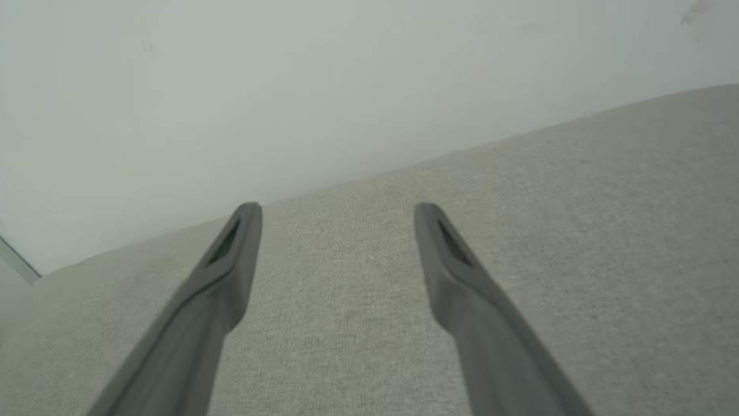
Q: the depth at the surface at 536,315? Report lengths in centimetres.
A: approx. 24.5 centimetres
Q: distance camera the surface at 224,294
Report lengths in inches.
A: approx. 3.1 inches
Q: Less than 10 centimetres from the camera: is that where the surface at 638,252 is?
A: no
